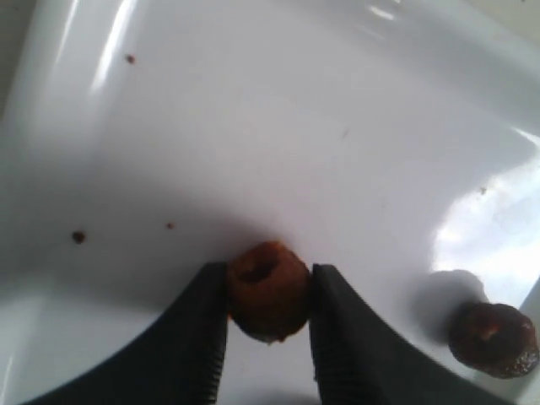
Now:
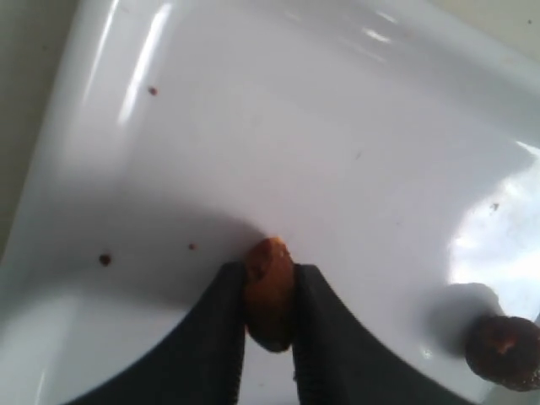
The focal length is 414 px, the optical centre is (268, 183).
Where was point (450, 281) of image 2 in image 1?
[436, 268]
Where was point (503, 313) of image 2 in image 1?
[487, 300]
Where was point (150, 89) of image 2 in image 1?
[127, 57]
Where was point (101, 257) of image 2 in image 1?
[74, 234]
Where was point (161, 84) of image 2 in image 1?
[139, 53]
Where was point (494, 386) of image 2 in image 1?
[476, 374]
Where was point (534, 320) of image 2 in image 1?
[519, 307]
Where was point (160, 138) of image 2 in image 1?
[138, 111]
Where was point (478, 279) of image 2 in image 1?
[464, 266]
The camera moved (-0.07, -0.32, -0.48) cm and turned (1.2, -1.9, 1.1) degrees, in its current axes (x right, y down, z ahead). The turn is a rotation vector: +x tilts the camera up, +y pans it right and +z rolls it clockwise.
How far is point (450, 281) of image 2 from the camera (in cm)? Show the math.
In image 1: (436, 268)
Lens distortion: small
Corrected for the turn = (436, 268) rotated by (-1.2, 1.9, -1.1) degrees = (455, 275)
Parallax in y = 275 − 281 = -6 px, too small to triangulate
Depth ≈ 13.9 cm
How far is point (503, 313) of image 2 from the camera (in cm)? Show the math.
In image 1: (487, 300)
Lens distortion: small
Corrected for the turn = (487, 300) rotated by (-1.2, 1.9, -1.1) degrees = (509, 307)
Parallax in x = 509 − 503 = 6 px, too small to triangulate
Depth ≈ 14.8 cm
